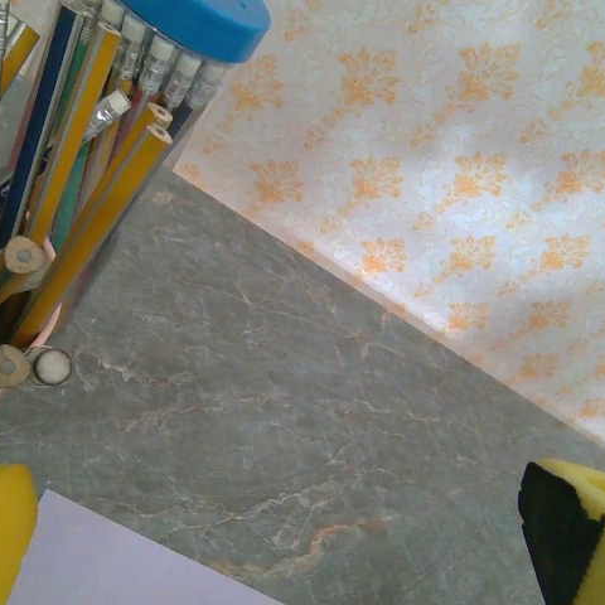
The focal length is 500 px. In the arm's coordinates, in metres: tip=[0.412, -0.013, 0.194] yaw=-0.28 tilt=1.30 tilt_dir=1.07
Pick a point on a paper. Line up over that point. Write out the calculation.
Paper: at (85, 557)
Where the gripper would land: below the image
Offset right in the image ≈ 0.028 m
Offset up in the image ≈ 0.035 m
Image right, in the arm's axes = (cos(yaw), sin(yaw)) = (cos(-0.28), sin(-0.28)) = (0.961, -0.276)
Image up, in the arm's axes = (-sin(yaw), cos(yaw)) = (0.276, 0.961)
Move = offset right × image right + offset up × image up = 0.028 × (0.961, -0.276) + 0.035 × (0.276, 0.961) = (0.037, 0.026) m
New position = tip + move = (0.412, -0.013) + (0.037, 0.026) = (0.449, 0.013) m
Length of the move = √(0.037² + 0.026²) = 0.045 m
Lined up before moving (within 0.02 m)? 0.045 ≥ 0.02, so no
